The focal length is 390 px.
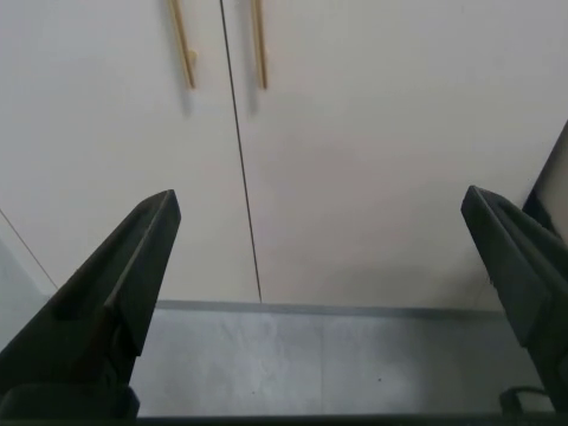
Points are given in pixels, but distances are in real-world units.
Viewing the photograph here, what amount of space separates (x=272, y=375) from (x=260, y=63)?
20.14 inches

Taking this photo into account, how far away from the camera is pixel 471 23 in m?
0.341

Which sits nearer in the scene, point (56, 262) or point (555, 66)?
point (555, 66)

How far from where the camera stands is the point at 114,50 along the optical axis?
38.2 cm

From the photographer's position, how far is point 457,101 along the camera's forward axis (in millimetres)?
390

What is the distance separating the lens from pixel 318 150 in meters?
0.439

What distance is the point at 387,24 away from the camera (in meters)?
0.346

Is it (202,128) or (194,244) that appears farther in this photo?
(194,244)

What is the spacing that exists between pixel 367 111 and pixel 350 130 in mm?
27

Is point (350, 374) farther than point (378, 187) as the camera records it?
Yes

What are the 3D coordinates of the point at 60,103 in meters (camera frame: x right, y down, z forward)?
(-0.244, -0.120, 0.426)

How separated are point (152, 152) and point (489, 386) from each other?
64.2 cm

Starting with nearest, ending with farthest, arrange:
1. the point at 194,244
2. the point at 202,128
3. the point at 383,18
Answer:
the point at 383,18, the point at 202,128, the point at 194,244

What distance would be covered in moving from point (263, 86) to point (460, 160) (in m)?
0.239

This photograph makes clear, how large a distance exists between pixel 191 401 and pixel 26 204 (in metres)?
0.396

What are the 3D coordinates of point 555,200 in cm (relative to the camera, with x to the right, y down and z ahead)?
(33.2, -1.5, 45.5)

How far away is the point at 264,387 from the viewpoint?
64.5cm

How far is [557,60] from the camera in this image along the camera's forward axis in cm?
35.8

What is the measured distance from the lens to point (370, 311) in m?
0.718

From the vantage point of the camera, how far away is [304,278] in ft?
1.937

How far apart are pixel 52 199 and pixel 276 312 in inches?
16.58

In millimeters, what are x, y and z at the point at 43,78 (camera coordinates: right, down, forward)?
(-252, -141, 409)

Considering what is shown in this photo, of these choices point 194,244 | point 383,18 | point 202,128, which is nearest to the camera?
point 383,18
